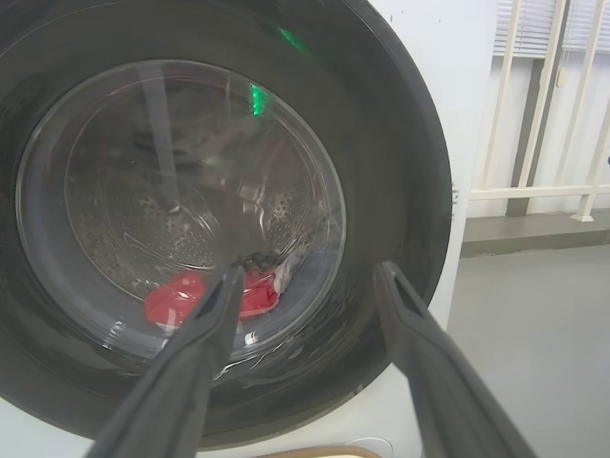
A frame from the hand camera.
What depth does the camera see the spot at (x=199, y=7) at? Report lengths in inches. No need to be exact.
10 inches.
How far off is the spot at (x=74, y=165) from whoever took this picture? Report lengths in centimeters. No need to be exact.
35 centimeters.
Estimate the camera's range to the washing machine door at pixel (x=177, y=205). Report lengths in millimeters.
399 millimeters.
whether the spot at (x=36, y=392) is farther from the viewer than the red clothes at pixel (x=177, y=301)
No.
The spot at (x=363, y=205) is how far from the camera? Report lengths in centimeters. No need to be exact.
32 centimeters.
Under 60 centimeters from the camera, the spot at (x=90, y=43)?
Yes.
